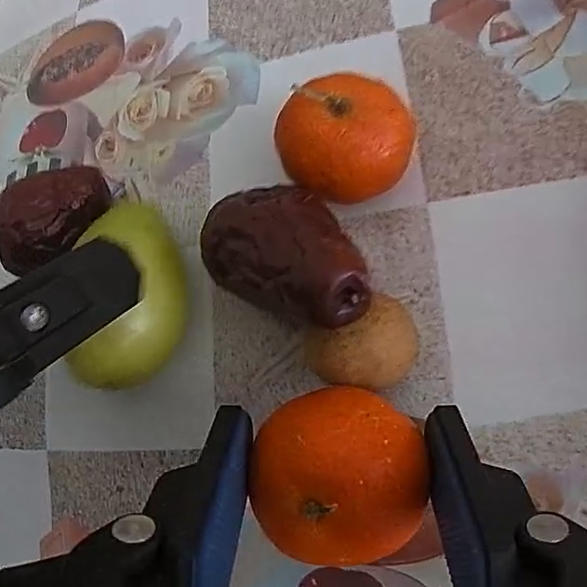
Taking x to grow rightward, would the offset dx = x_object - x_centre for the small green fruit at pixel (120, 356) be negative or positive?
[a] positive
[b] negative
[b] negative
If the small green fruit at pixel (120, 356) and the wrinkled dark brown date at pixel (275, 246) were both pushed leftward across the camera's view, which of the small green fruit at pixel (120, 356) or the wrinkled dark brown date would be in the lead?
[a] the small green fruit
[b] the wrinkled dark brown date
[a] the small green fruit
If someone who confuses left with right were asked to point at the object on the left here, which would they point at, the small brown fruit at pixel (368, 352) or the wrinkled dark brown date?
[a] the small brown fruit
[b] the wrinkled dark brown date
[a] the small brown fruit
